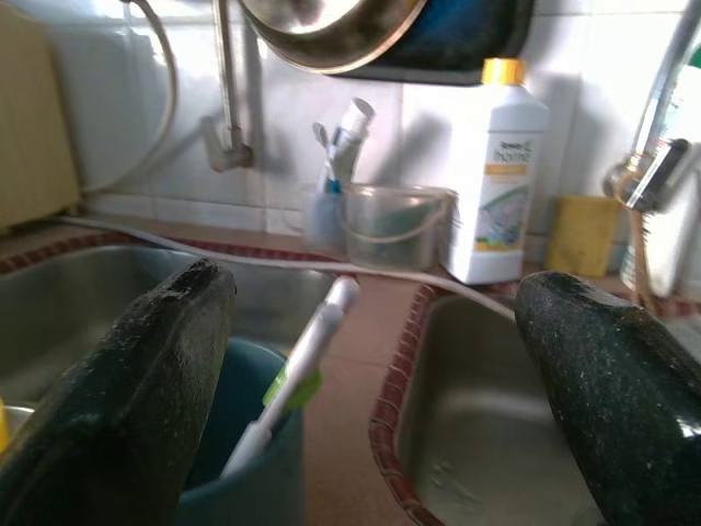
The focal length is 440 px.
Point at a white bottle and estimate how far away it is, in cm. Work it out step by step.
Location: (497, 132)
Edges: (472, 283), (511, 60)
Size in the image = √((511 - 472)² + (283 - 60)²) = 226 px
Real size ≈ 22.8 cm
Distance from the camera = focal length × real size / size in the image = 440 × 22.8 / 226 = 44.4 cm
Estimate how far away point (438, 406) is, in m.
0.514
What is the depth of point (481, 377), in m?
0.514
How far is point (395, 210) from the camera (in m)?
0.458
